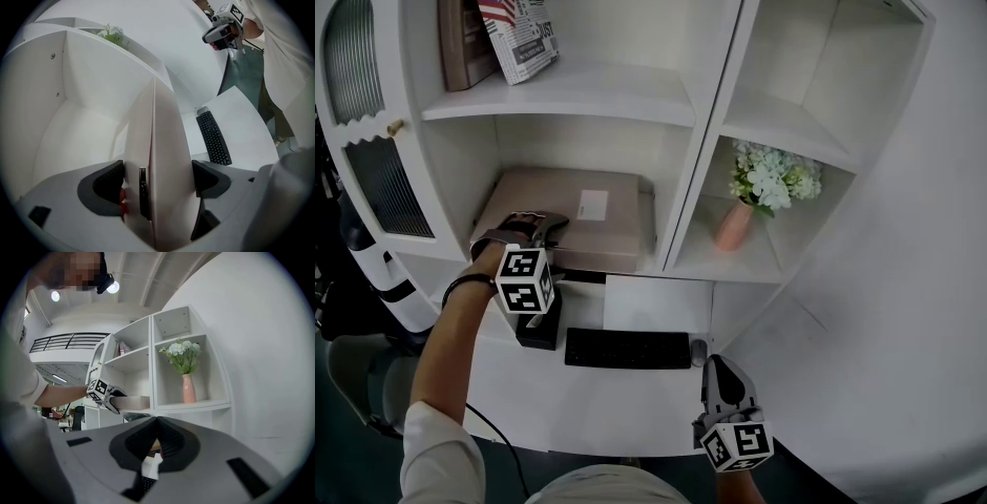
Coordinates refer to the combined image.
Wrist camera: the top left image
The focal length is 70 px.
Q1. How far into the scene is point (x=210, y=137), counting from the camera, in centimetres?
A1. 47.0 centimetres.

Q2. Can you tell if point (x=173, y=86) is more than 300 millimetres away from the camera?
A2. Yes.

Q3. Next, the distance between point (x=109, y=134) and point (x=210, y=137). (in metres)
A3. 0.609 metres.

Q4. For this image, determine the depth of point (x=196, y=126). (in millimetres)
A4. 585 millimetres.

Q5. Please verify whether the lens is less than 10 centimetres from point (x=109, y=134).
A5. No.

